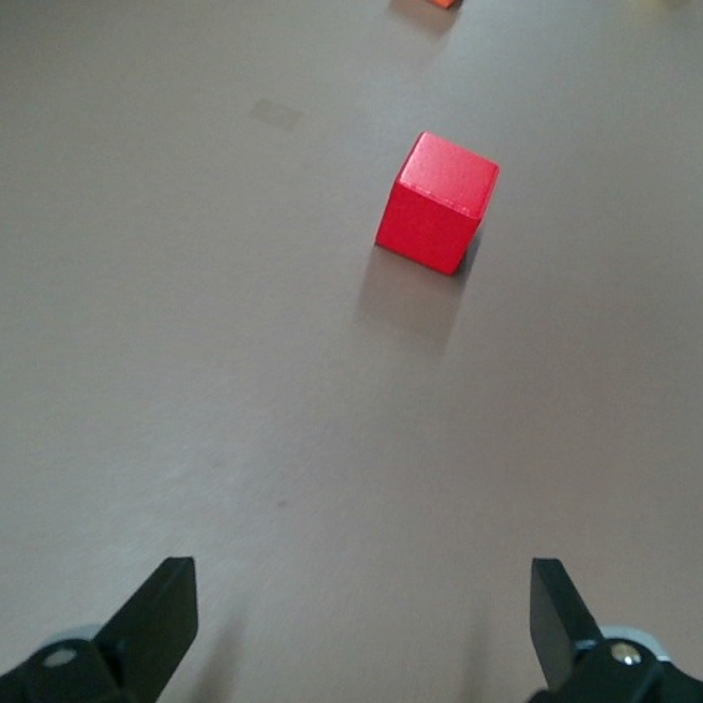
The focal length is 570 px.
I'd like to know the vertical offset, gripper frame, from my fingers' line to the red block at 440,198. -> Up by 5.2 inches
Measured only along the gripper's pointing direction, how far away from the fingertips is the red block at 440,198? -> 5.5 inches
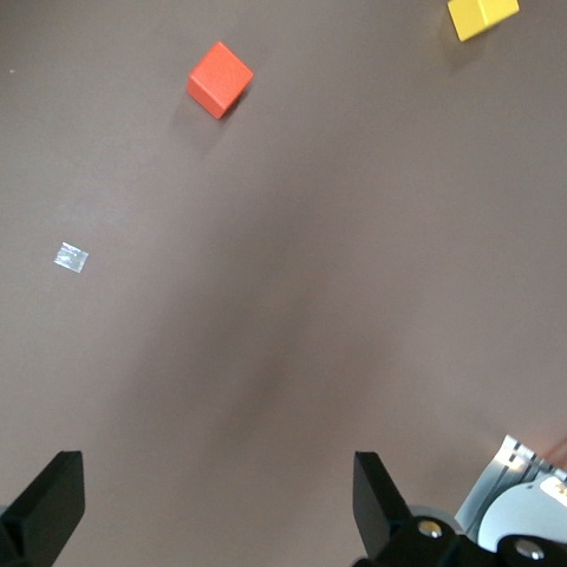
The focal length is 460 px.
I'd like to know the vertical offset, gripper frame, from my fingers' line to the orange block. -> Up by 9.8 inches
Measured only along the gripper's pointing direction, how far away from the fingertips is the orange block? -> 12.7 inches
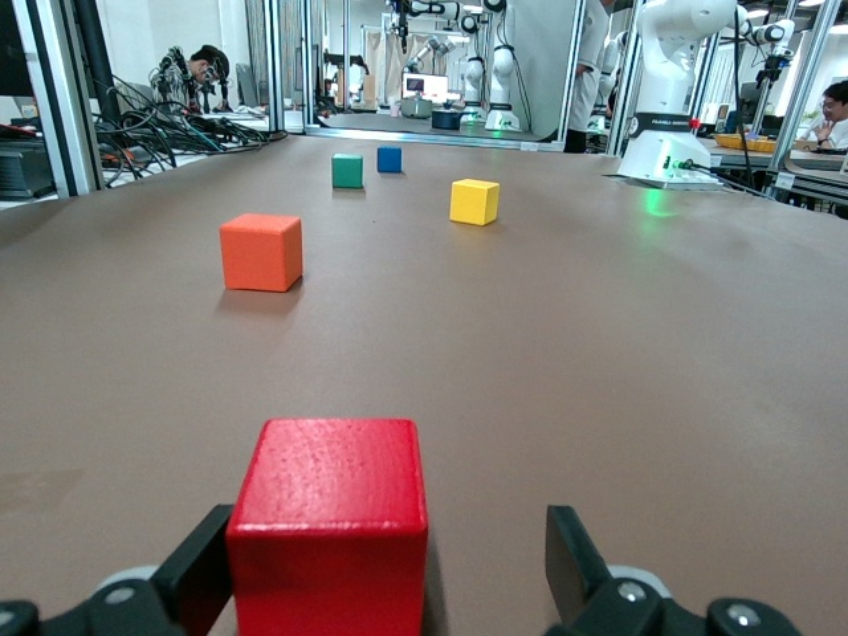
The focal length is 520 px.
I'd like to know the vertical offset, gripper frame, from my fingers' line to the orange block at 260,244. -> Up by 4.0 inches
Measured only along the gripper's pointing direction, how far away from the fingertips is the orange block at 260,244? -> 9.0 inches
